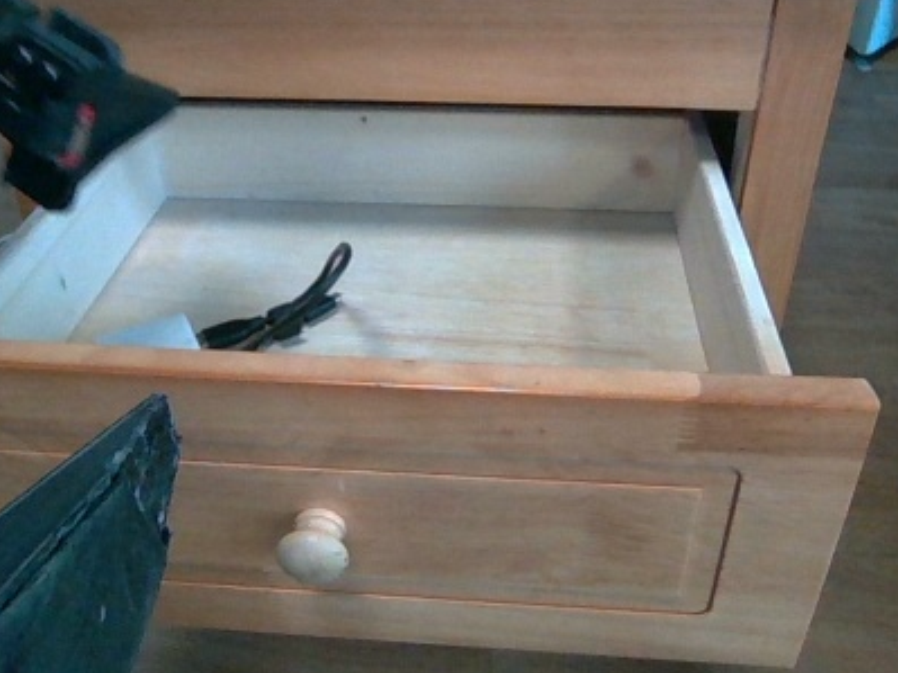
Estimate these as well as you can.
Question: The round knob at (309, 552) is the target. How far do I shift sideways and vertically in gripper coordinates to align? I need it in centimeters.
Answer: You'd move 5.9cm to the left and 18.9cm down.

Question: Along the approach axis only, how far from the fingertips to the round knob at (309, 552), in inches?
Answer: About 5.4in.

